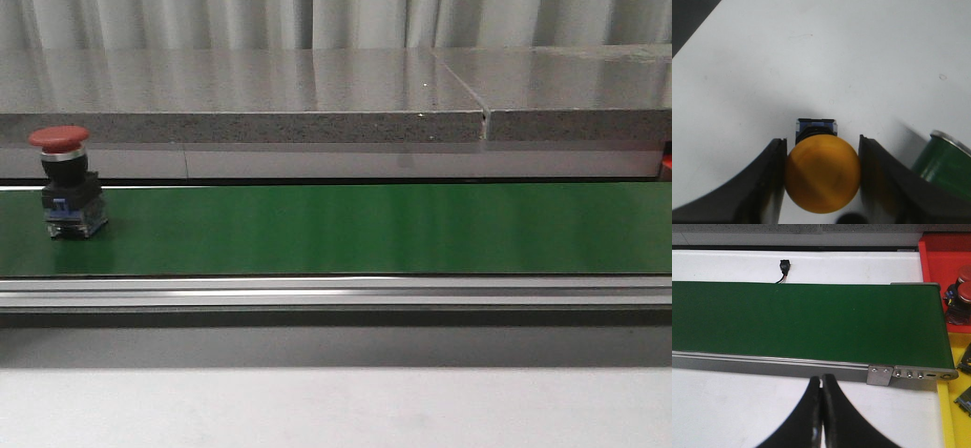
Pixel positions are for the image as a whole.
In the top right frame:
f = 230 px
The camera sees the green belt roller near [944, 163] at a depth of 176mm.
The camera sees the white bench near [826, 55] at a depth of 239mm.
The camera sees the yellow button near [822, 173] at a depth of 107mm.
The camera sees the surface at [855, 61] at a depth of 243mm.
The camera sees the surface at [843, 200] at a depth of 108mm.
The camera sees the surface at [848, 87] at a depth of 241mm.
